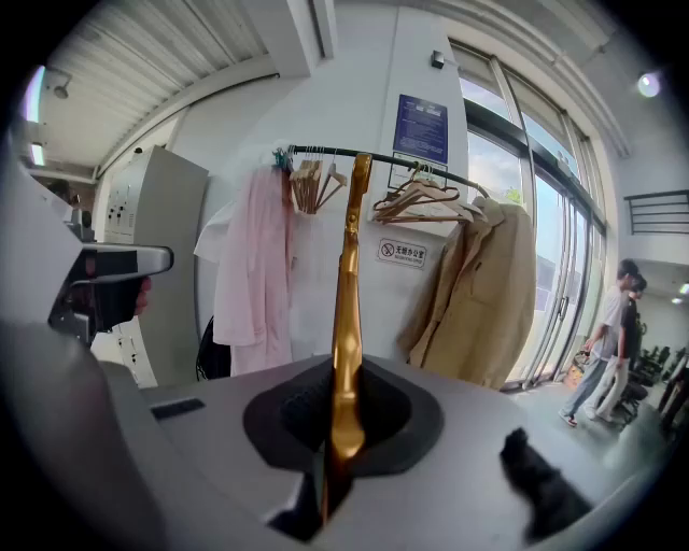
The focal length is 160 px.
Comparing the spot at pixel (x=257, y=220) with the spot at pixel (x=284, y=129), the nearer to the camera is the spot at pixel (x=257, y=220).
The spot at pixel (x=207, y=308) has a depth from the camera of 86.7 cm.
A string stretched from the spot at pixel (x=398, y=284) to the spot at pixel (x=284, y=129) would measure 112.3 cm.
From the viewpoint of this photo, the spot at pixel (x=398, y=284) is 80.7 cm away.
